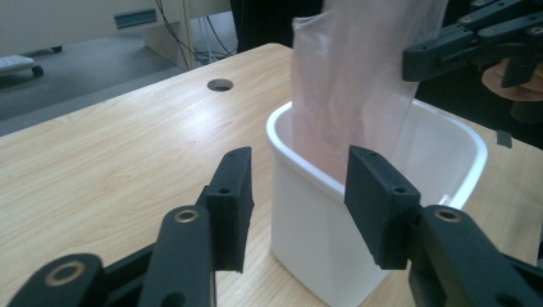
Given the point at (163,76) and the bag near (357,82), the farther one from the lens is the point at (163,76).
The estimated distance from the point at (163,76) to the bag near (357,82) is 172 cm.
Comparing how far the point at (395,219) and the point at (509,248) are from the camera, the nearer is the point at (395,219).
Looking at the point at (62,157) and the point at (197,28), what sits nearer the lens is the point at (62,157).
